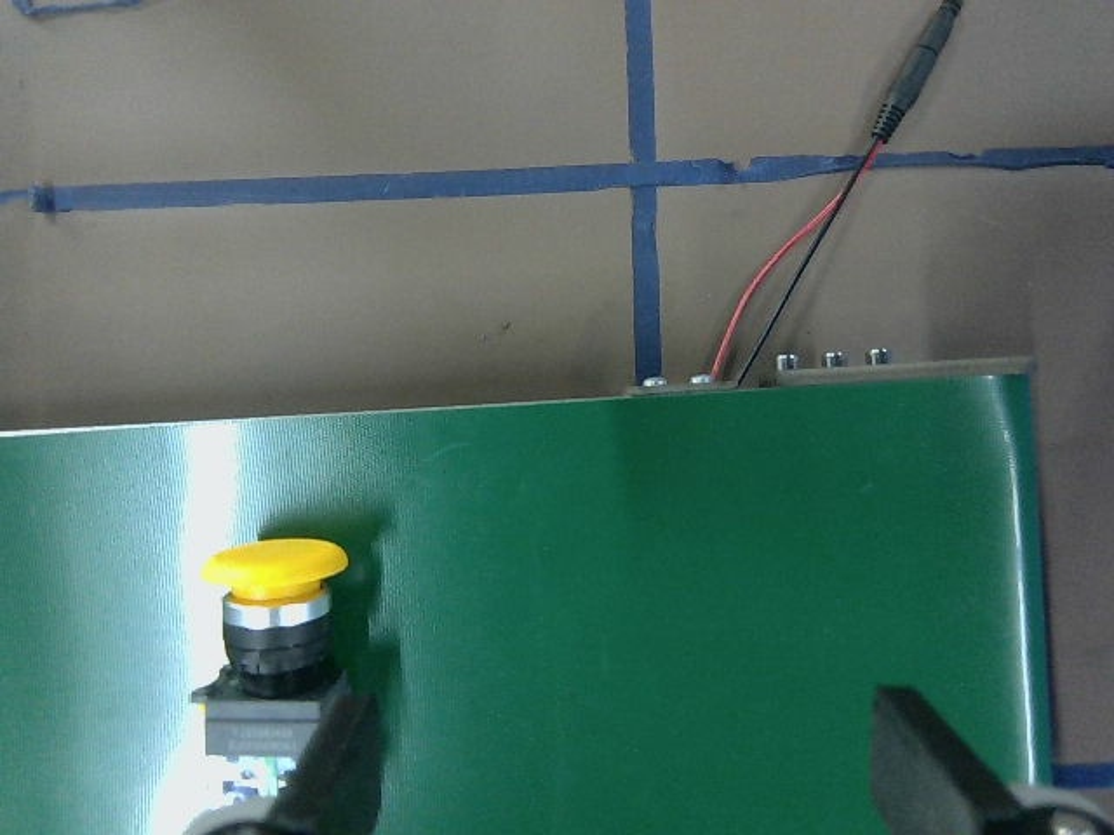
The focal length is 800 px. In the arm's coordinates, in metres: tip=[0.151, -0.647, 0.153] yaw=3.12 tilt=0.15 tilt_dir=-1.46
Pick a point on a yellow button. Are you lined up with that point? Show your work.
Yellow button: pixel (270, 644)
Spot straight below the gripper: (607, 628)
Offset right in the picture ≈ -0.098 m
Offset up in the picture ≈ -0.002 m
Picture right, in the arm's axes = (cos(yaw), sin(yaw)) = (cos(3.12), sin(3.12)) = (-1.000, 0.022)
Picture up, in the arm's axes = (-sin(yaw), cos(yaw)) = (-0.022, -1.000)
Move = offset right × picture right + offset up × picture up = -0.098 × (-1.000, 0.022) + (-0.002) × (-0.022, -1.000) = (0.098, 0.000) m
Target = tip + move = (0.151, -0.647) + (0.098, 0.000) = (0.249, -0.647) m
Length of the move = √(0.098² + 0.000²) = 0.098 m
Lined up (within 0.02 m)? 0.098 ≥ 0.02, so no
